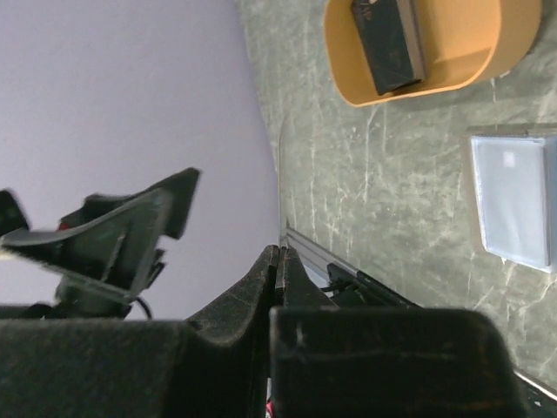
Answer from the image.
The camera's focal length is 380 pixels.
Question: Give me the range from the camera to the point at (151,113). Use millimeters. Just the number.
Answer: 668

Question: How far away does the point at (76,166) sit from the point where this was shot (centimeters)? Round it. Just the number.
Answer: 64

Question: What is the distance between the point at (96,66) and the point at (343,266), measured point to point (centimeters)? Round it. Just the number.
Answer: 52

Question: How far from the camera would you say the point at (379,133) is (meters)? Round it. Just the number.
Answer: 0.40

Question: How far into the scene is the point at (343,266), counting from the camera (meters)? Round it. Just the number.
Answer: 0.60

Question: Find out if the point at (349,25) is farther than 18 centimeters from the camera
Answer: yep

